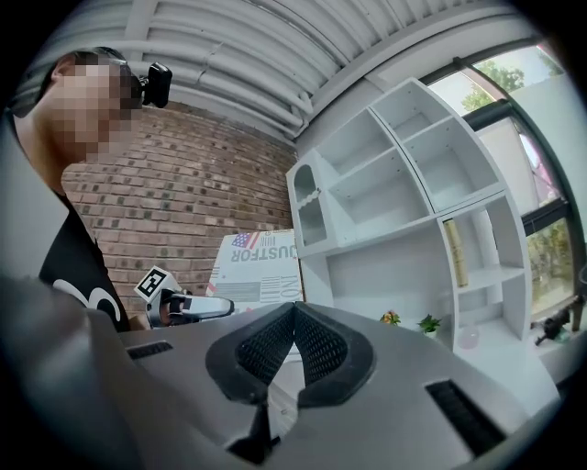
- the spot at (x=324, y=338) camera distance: 7.0 cm
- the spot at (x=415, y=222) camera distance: 39.5 cm
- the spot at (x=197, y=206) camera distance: 65.8 cm
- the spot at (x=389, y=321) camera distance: 51.9 cm
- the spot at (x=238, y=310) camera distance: 19.0 cm
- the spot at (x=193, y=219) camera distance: 62.7 cm
